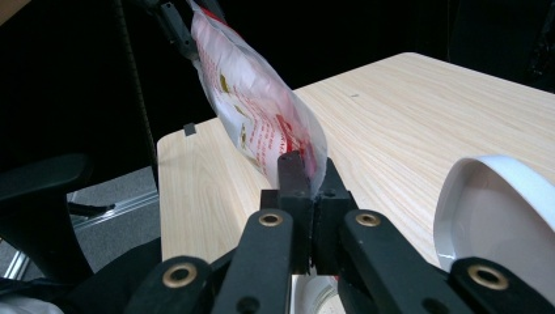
farther from camera (the point at column 46, row 204 vs the point at column 525, row 51): the point at column 525, row 51
measured depth of the point at column 334, row 131: 45.8 centimetres
distance from camera to the point at column 191, row 172: 44.7 centimetres
depth at the point at column 465, row 46: 133.9 centimetres
the point at column 522, row 34 range from camera: 121.2 centimetres
